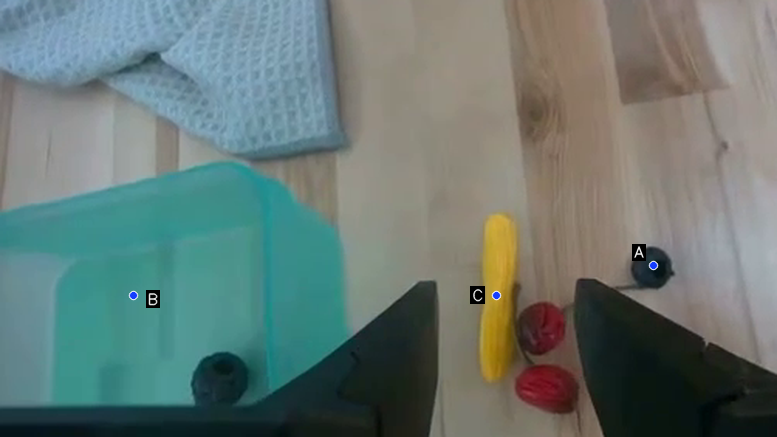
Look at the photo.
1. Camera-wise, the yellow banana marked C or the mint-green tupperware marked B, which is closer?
yellow banana
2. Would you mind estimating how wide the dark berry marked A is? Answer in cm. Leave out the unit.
1.5
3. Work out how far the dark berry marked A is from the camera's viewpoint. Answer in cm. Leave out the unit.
18.7
